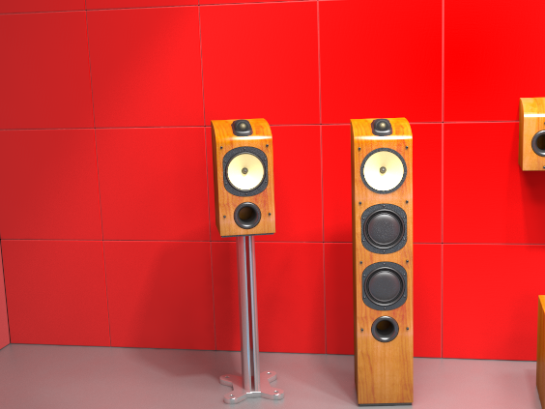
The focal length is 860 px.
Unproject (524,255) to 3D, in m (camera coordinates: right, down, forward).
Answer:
(1.03, 0.21, 3.48)

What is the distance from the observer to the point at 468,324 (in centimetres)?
357

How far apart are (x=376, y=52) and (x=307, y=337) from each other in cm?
125

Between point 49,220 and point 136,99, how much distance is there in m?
0.70

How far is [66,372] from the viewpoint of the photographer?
143 inches

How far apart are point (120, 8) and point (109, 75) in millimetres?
287

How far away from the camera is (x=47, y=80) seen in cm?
379

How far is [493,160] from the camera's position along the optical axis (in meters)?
3.44

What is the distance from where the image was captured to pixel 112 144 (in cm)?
377

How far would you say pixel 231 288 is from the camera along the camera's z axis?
377 cm

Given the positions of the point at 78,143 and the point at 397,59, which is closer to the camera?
the point at 397,59

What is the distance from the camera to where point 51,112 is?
3.81 meters

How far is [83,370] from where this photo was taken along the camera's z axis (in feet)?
11.9

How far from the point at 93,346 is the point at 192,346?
48 centimetres

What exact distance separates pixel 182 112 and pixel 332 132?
2.15 ft

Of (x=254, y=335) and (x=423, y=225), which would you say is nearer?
(x=254, y=335)

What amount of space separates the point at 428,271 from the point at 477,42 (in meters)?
0.95

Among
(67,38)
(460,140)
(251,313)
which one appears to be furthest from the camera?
(67,38)

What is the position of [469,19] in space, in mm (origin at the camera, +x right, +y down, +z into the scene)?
(774, -725, 3376)

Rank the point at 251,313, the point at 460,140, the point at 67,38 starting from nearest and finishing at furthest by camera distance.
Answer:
the point at 251,313, the point at 460,140, the point at 67,38

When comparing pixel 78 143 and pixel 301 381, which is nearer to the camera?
pixel 301 381

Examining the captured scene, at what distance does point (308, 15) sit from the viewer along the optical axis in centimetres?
350

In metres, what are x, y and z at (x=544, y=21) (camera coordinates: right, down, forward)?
(1.05, -0.71, 3.32)
